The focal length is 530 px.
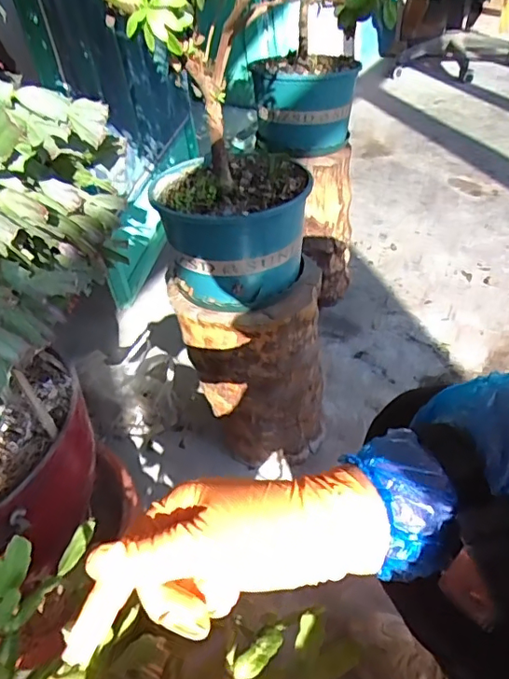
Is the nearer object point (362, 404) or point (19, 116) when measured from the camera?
point (19, 116)

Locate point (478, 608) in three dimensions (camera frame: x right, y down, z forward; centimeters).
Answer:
(10.5, 12.6, 25.0)

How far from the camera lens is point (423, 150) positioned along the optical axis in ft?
5.86

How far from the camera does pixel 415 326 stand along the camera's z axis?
3.647ft

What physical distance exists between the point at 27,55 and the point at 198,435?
696 millimetres

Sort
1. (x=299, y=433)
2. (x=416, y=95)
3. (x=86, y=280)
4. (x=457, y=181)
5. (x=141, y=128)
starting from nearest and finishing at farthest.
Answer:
(x=86, y=280)
(x=299, y=433)
(x=141, y=128)
(x=457, y=181)
(x=416, y=95)

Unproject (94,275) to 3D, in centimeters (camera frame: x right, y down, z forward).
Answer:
(-16.4, -6.5, 54.8)

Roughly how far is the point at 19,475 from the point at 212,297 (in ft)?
1.00

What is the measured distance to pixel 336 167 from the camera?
1001 millimetres

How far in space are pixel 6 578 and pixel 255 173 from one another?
53.7cm

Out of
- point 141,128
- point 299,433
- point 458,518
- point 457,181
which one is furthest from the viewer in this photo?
point 457,181

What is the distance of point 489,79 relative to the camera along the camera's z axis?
237.8 centimetres

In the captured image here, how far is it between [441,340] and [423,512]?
0.86 m

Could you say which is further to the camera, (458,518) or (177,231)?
(177,231)

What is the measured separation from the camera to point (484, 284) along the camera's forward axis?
1.22 meters

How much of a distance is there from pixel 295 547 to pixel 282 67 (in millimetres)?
936

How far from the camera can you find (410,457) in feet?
0.96

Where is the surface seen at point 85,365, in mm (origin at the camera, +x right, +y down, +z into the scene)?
(-313, 47, 987)

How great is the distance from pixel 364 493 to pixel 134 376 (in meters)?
0.71

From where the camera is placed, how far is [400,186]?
1.62m

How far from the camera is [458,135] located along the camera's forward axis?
1.86 metres

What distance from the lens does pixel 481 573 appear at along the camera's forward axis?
0.25 m

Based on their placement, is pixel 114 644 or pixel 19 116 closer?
pixel 114 644
